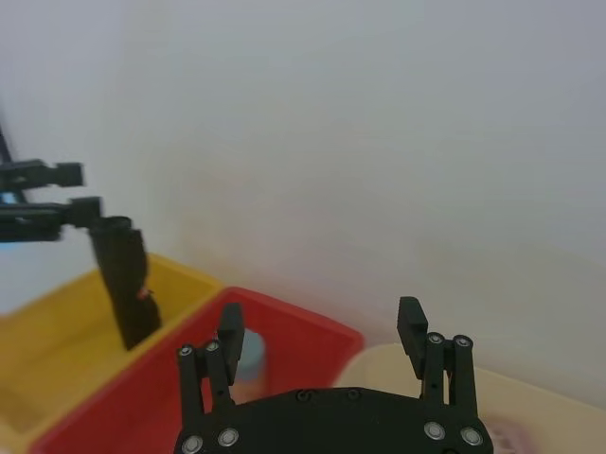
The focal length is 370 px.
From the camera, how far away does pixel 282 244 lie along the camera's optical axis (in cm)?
47.2

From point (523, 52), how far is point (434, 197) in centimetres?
12.9

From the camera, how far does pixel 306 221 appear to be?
1.431 ft

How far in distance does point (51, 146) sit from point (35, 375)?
0.421 metres

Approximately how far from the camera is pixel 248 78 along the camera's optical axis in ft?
1.292

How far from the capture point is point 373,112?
0.335 metres

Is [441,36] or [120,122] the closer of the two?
[441,36]

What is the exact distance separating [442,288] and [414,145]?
144mm

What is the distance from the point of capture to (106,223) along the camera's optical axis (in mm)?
377

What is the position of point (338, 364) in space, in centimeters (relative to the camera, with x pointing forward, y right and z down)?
(39.0, 3.5, 14.5)

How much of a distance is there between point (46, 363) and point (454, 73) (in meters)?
0.517

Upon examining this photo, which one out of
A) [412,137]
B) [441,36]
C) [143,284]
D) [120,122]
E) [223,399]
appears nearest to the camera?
[223,399]

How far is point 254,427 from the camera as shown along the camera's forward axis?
0.103 m

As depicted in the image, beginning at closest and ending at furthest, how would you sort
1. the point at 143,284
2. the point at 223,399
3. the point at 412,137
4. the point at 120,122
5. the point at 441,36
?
the point at 223,399, the point at 441,36, the point at 412,137, the point at 143,284, the point at 120,122

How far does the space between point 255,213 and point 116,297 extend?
0.609 ft

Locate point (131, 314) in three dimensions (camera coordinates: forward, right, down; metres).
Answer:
(0.420, -0.197, 0.100)

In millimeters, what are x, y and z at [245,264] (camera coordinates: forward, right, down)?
(523, -83, 52)

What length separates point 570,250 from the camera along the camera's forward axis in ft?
0.939

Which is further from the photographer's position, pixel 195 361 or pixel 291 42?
pixel 291 42

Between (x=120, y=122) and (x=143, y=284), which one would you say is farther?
(x=120, y=122)

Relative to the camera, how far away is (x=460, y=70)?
281 mm

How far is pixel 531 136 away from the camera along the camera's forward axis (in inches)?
10.68

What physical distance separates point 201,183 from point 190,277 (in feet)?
0.420
